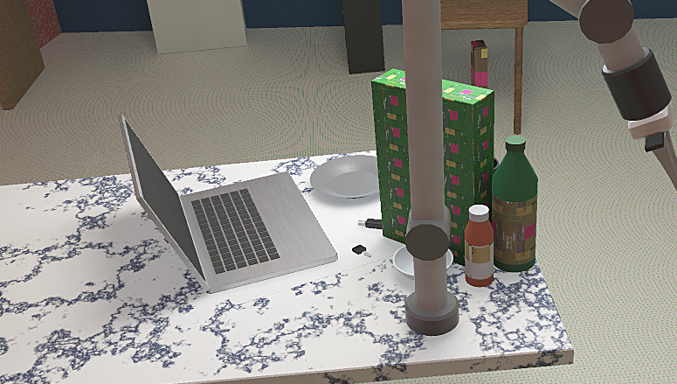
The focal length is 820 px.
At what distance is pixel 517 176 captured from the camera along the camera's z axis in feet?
4.083

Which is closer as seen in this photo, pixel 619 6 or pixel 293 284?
pixel 619 6

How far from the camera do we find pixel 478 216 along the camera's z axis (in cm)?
124.0

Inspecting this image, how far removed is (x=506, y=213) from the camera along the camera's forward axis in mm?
1272

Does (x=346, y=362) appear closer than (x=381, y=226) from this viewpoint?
Yes

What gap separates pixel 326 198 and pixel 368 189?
0.273 feet

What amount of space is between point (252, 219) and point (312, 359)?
395 mm

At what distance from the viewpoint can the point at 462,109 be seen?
47.53 inches

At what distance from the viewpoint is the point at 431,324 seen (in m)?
1.190

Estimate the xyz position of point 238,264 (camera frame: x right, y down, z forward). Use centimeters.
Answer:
(-16.9, 12.2, 139.0)

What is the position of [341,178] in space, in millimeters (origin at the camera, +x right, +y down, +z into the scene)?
(7, -26, 1635)

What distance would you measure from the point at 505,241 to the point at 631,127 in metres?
0.341

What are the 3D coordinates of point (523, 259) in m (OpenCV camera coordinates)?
(0.294, 0.107, 1.310)

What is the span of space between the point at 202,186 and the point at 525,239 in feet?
2.255

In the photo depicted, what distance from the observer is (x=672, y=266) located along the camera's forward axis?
7.857 feet

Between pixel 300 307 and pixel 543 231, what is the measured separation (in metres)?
1.500

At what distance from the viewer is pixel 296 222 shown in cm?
149.2

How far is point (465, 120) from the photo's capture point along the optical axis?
1213mm

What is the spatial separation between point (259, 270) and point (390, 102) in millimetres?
352

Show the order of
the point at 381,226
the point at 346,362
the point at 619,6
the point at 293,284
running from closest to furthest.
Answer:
the point at 619,6
the point at 346,362
the point at 293,284
the point at 381,226

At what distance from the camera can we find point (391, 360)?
3.830 feet

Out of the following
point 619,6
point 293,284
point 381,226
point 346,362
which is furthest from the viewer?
point 381,226
